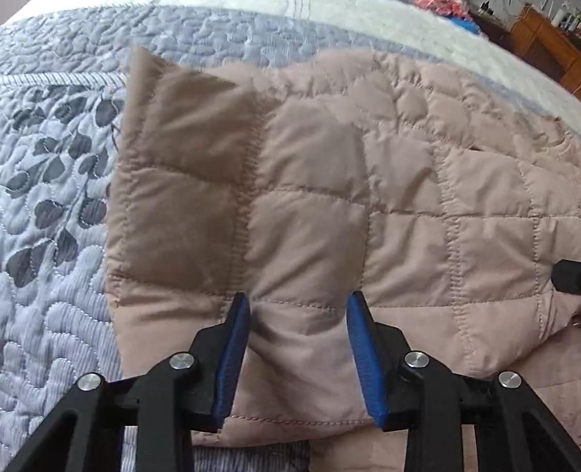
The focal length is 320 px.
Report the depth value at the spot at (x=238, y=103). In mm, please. 147
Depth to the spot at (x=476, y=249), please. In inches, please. 6.2
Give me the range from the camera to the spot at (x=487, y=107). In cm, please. 23.9
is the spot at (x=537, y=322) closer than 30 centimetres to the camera yes
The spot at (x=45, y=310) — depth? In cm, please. 12.6
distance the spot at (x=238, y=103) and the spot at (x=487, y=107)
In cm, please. 23.5
